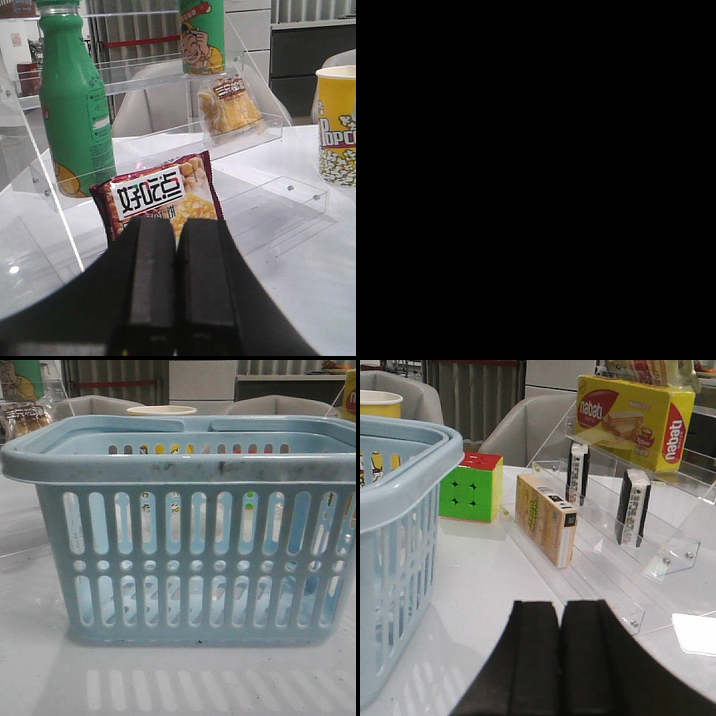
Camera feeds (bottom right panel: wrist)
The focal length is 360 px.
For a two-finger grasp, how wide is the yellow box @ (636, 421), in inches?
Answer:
Approx. 3.6 in
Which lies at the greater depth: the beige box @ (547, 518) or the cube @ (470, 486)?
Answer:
The cube
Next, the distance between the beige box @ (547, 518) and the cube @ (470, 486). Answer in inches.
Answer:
Approx. 6.1 in
